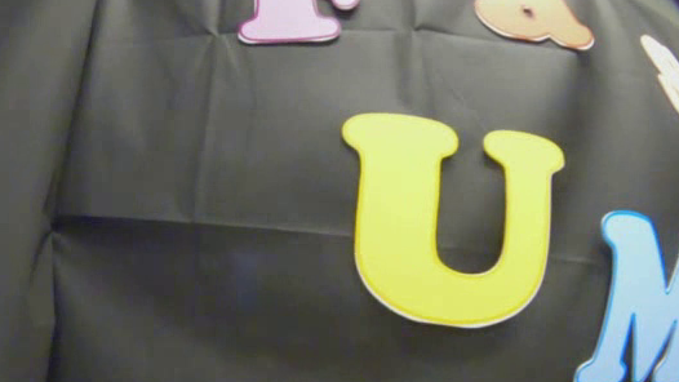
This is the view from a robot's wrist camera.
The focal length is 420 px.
### So which is further, the spot at pixel (214, 249) or the spot at pixel (349, 14)? Tell me briefly.
The spot at pixel (349, 14) lies farther out.

### So which is further, the spot at pixel (471, 109) or the spot at pixel (212, 369)? Tell me briefly.
The spot at pixel (471, 109) lies farther out.

### Is the spot at pixel (448, 85) less than 0.9 metres out from the lens? (Y/N)
Y

